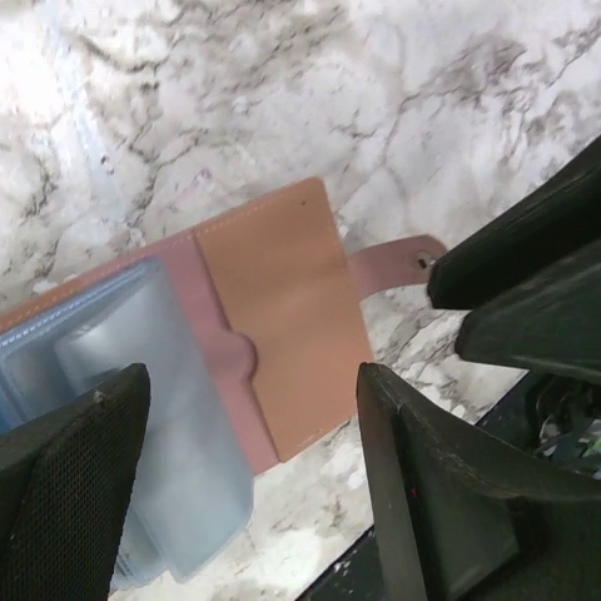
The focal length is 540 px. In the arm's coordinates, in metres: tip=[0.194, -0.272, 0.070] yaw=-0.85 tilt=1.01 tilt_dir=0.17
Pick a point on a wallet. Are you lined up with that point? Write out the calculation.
Wallet: at (268, 281)
Where the gripper would land if lowered straight down: (182, 357)
Gap right in the image ≈ 0.041 m
Gap up in the image ≈ 0.025 m
Image right, in the arm's axes = (cos(yaw), sin(yaw)) = (cos(-0.85), sin(-0.85)) = (0.660, -0.751)
Image up, in the arm's axes = (-sin(yaw), cos(yaw)) = (0.751, 0.660)
Move = gap right · image right + gap up · image up = 0.041 · (0.660, -0.751) + 0.025 · (0.751, 0.660) = (0.046, -0.014) m
Target = tip + move = (0.194, -0.272) + (0.046, -0.014) = (0.240, -0.286) m
Length of the move = √(0.046² + (-0.014)²) = 0.048 m
Lined up (within 0.02 m)? 0.048 ≥ 0.02, so no
